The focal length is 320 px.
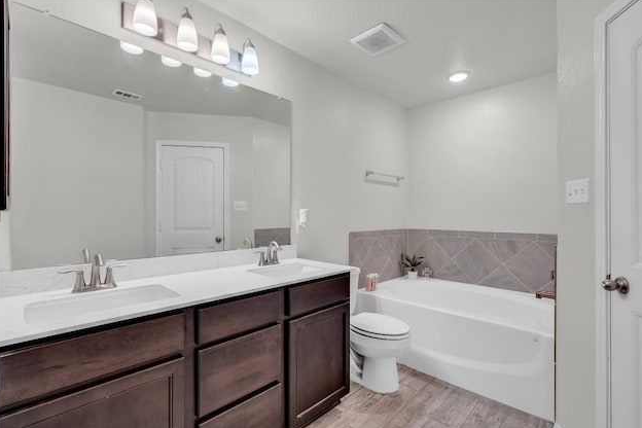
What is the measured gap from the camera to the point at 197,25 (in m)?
1.93

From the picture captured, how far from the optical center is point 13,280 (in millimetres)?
1354

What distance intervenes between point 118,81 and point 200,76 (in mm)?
454

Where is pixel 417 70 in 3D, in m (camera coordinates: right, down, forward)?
(0.83, -1.25, 2.80)

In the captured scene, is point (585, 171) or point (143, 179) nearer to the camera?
point (585, 171)

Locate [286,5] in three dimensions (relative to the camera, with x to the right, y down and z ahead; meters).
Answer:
(-0.21, -1.26, 1.95)

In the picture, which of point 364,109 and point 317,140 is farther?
point 364,109

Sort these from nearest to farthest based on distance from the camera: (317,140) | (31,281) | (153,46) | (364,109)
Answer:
(31,281) → (153,46) → (317,140) → (364,109)

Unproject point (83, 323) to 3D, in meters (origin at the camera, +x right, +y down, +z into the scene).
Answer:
(-0.75, 0.35, 1.01)

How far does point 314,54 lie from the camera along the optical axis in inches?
99.8

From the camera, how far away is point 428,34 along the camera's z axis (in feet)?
7.37

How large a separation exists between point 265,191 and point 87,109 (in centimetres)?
110

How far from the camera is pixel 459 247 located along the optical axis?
3395mm

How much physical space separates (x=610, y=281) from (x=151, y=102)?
237 cm

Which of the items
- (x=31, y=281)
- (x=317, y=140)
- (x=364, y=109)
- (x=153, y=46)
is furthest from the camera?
(x=364, y=109)

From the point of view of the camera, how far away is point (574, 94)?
5.11 ft

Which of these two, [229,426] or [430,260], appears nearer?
[229,426]

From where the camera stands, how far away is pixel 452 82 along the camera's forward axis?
10.0ft

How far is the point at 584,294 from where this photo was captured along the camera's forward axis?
150 centimetres

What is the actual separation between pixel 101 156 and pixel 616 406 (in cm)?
256

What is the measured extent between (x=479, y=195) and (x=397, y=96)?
1341mm

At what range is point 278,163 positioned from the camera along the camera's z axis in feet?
7.81

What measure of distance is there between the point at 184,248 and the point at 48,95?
3.19 feet
